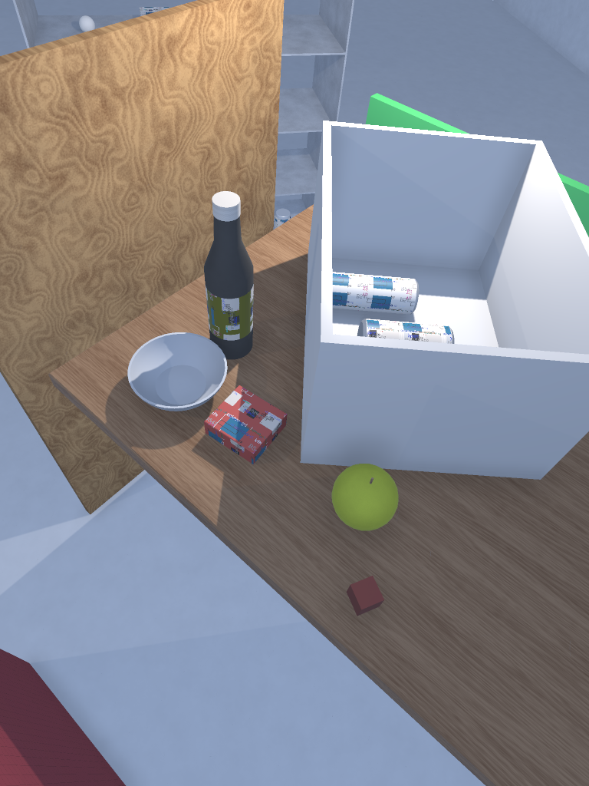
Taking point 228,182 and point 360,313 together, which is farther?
point 228,182

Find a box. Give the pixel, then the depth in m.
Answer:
[245,424], 0.624 m

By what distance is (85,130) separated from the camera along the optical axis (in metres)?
0.745

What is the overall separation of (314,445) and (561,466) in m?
0.323

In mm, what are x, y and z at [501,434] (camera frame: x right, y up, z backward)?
(225, -45, -560)

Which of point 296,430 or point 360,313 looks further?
point 360,313

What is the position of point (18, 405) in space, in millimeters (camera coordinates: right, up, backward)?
(-829, -38, -1545)

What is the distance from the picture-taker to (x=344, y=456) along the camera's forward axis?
2.009ft

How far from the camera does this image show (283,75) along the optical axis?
3009mm

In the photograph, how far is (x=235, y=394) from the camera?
25.56 inches

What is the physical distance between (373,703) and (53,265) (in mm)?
1111

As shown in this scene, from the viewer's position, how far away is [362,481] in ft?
1.790

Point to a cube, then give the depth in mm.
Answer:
(365, 596), 516 mm

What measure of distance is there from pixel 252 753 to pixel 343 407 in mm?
934

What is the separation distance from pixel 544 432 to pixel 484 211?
15.33 inches

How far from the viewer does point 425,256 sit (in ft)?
2.791

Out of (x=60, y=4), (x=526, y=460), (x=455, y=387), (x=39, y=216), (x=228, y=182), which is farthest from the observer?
(x=60, y=4)

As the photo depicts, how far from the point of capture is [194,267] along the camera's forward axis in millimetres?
1113

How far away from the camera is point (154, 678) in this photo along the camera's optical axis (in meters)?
1.150
